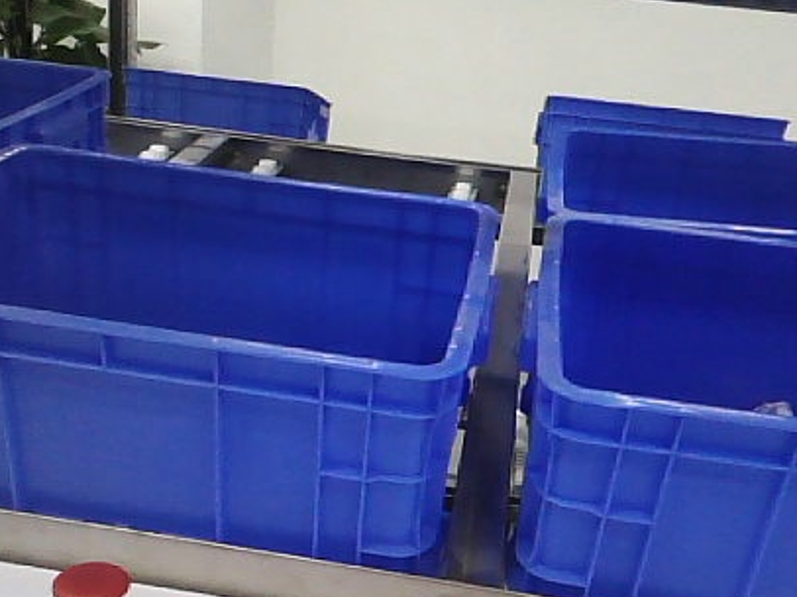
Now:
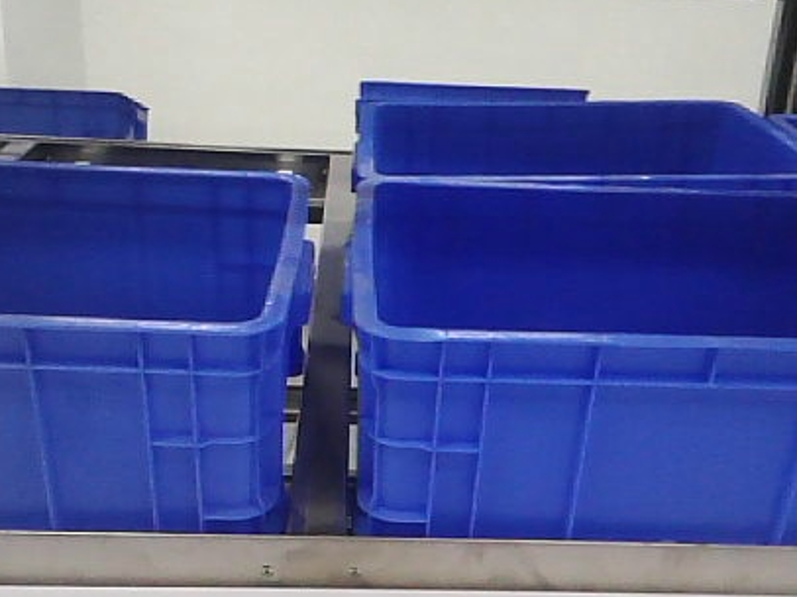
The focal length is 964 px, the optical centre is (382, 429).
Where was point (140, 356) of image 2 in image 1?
[321, 388]
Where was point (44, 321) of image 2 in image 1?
[235, 344]
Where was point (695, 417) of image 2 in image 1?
out of view
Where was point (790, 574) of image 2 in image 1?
out of view
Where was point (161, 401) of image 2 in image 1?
[335, 432]
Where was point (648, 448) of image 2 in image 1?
out of view
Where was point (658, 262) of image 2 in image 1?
out of view
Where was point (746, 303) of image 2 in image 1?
out of view
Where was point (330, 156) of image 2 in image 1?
[511, 172]
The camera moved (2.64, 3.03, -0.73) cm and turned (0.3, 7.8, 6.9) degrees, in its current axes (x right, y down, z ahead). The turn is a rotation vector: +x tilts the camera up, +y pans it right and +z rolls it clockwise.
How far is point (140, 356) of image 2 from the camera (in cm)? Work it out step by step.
In image 1: (321, 388)
Lens distortion: small
Corrected for the turn = (321, 388) rotated by (-0.3, -7.8, -6.9) degrees = (183, 408)
Parallax in y = 408 - 356 = 52 px
Pixels from centre = 408 - 429 = -21 px
Depth = (focal length * move down - pixels from centre * move ahead) / parallax = (964 * 3.03 - (-21) * (-0.73)) / 52 = (2920.92 - 15.33) / 52 = 2905.59 / 52 = 55.9 cm
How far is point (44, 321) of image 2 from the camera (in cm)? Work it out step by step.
In image 1: (235, 344)
Lens distortion: small
Corrected for the turn = (235, 344) rotated by (-0.3, -7.8, -6.9) degrees = (88, 373)
Parallax in y = 373 - 321 = 52 px
Pixels from centre = 373 - 429 = -56 px
Depth = (focal length * move down - pixels from centre * move ahead) / parallax = (964 * 3.03 - (-56) * (-0.73)) / 52 = (2920.92 - 40.88) / 52 = 2880.04 / 52 = 55.4 cm
